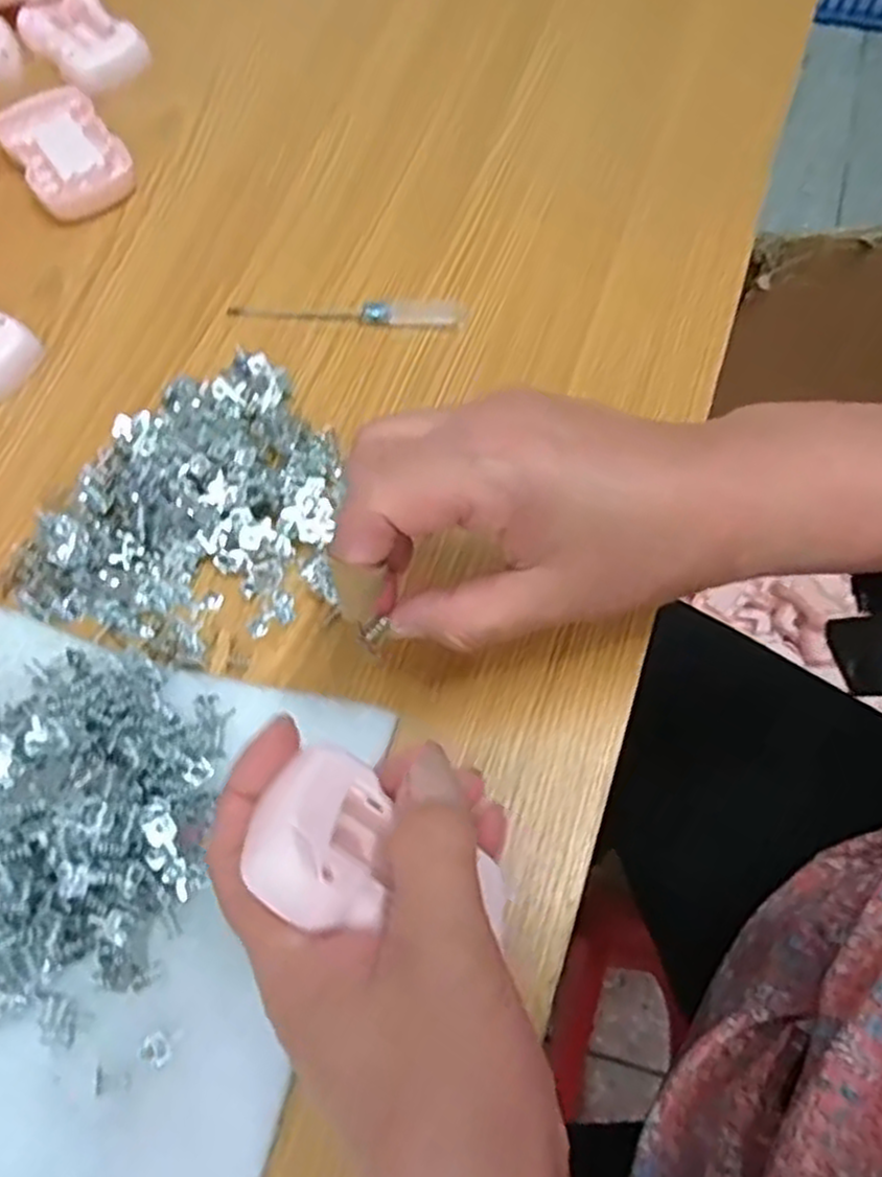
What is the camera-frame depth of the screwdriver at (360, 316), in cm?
39.6
